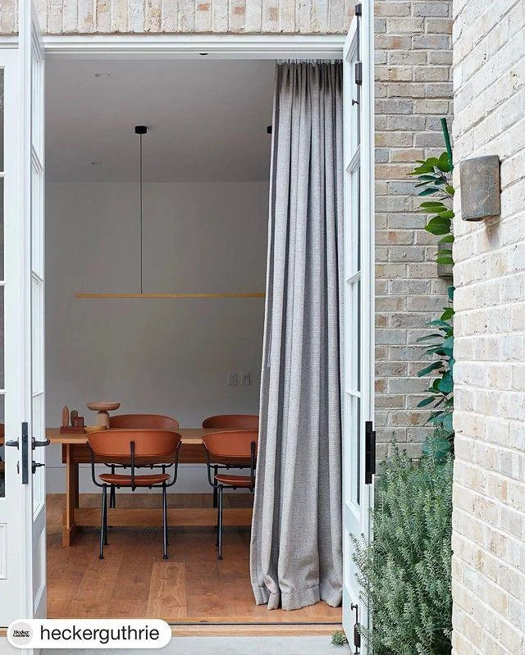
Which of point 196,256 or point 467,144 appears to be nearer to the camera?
point 467,144

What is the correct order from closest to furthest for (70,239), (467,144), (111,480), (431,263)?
(467,144)
(431,263)
(111,480)
(70,239)

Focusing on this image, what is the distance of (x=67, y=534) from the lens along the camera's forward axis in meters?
5.13

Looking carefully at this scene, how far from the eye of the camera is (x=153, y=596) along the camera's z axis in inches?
157

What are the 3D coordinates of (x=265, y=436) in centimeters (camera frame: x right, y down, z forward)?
(1, 55, 391)

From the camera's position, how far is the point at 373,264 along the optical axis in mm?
2787

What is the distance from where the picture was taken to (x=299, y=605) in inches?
147

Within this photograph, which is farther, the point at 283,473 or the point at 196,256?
the point at 196,256

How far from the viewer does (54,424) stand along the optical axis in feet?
23.4

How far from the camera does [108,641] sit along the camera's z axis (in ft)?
11.1

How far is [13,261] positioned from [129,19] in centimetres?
114

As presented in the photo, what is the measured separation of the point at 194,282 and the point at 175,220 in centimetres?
60

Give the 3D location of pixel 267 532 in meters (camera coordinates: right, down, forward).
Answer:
(0.03, 1.01, 3.84)

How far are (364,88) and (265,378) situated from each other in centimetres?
160

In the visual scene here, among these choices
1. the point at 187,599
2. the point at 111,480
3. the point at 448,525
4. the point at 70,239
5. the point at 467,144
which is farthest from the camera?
the point at 70,239

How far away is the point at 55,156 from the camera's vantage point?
6297 millimetres

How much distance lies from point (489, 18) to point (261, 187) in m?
5.49

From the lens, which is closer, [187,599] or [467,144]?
[467,144]

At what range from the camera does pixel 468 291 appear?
6.65 ft

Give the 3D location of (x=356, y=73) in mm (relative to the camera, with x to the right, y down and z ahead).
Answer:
(355, -961, 2955)

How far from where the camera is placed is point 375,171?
10.9ft

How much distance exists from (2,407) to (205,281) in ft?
13.8

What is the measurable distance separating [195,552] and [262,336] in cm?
266
